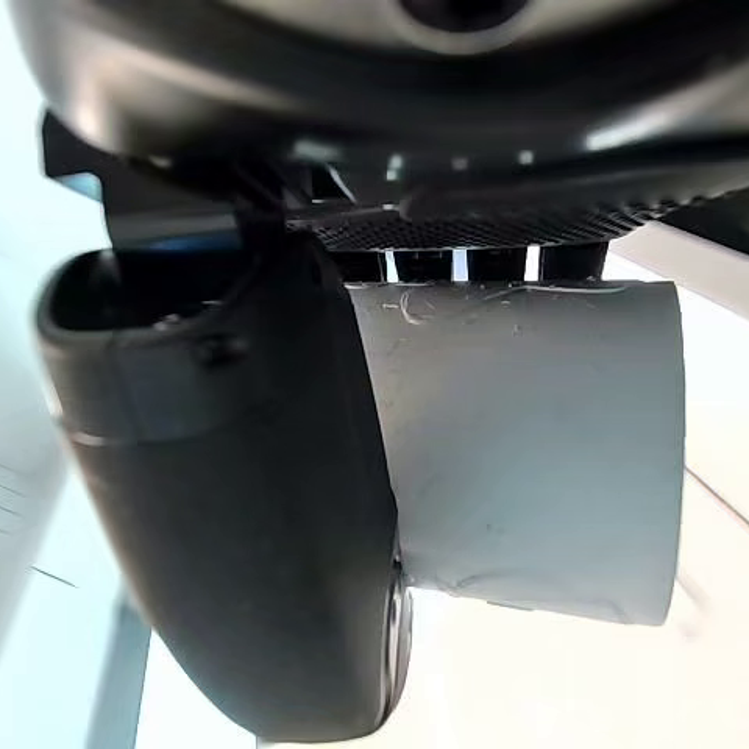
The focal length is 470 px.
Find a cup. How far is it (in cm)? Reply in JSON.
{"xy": [539, 454], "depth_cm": 8.2}
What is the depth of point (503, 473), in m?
0.082
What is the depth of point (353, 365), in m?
0.065
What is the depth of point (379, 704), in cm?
8.0
